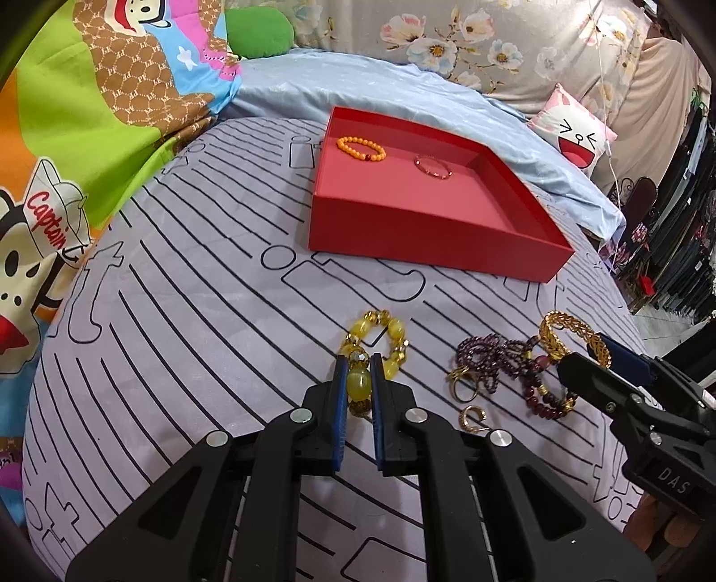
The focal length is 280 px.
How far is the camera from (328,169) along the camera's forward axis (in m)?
0.278

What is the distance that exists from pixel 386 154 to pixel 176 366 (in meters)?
0.337

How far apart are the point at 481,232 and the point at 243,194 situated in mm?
207

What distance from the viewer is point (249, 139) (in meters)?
0.308

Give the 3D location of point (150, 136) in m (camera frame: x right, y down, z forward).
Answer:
(-0.256, -0.191, 0.226)

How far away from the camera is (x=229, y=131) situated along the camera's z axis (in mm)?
316

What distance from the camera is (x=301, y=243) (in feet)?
0.673

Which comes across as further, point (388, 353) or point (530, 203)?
point (530, 203)

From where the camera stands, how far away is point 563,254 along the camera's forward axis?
0.202 metres

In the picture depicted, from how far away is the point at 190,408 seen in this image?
0.117 metres

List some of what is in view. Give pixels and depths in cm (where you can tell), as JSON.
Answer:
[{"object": "striped grey bedsheet", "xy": [189, 314], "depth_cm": 14.8}, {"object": "yellow bead bracelet", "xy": [375, 344]}]

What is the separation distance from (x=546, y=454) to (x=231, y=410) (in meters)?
0.206

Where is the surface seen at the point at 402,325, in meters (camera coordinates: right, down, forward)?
(0.029, 0.022, 0.177)

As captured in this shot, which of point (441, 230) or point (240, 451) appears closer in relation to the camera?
point (240, 451)

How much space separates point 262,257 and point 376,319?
0.092m

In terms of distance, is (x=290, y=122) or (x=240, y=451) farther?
(x=290, y=122)

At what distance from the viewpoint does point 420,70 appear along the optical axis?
0.924 meters

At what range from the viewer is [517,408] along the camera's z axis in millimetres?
155
